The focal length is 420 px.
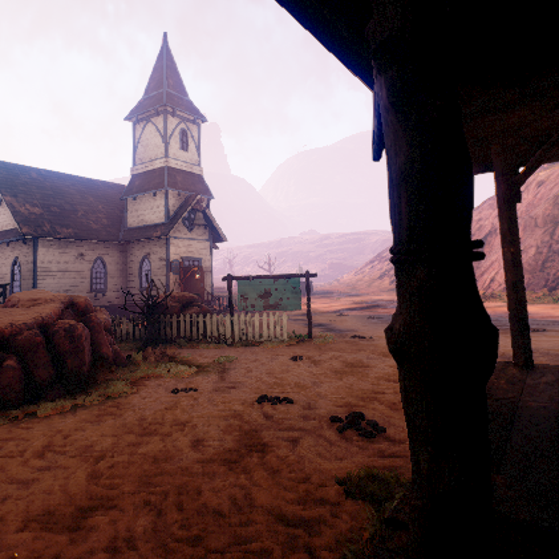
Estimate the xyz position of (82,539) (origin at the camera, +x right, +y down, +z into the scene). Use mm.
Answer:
(-1669, 2169, 3723)

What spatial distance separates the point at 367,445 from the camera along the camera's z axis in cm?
562

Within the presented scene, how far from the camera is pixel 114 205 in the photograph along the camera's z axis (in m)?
29.7

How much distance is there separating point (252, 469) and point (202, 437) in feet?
4.26

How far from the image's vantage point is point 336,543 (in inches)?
143

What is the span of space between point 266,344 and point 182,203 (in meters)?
15.5

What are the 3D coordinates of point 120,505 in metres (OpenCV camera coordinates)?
(-1.55, 2.15, 4.24)

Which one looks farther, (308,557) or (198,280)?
(198,280)

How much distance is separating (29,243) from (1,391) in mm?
18384

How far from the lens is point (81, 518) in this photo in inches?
159

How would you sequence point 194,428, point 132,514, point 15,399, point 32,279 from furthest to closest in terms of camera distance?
point 32,279
point 15,399
point 194,428
point 132,514

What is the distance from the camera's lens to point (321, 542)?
365 cm

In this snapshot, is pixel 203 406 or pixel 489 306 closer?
pixel 203 406

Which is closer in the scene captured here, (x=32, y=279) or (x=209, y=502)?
(x=209, y=502)

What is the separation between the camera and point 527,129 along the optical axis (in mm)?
4744

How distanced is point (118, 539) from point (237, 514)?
1.01m

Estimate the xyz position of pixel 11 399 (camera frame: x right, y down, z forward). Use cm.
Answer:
(-464, 203, 727)

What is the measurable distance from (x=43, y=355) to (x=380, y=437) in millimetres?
6159

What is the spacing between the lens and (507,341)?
13.2 m

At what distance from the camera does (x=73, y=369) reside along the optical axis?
325 inches

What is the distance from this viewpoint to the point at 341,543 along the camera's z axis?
364 centimetres

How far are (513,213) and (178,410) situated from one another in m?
5.72

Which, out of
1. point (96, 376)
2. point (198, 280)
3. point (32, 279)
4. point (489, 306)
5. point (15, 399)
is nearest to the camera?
point (15, 399)
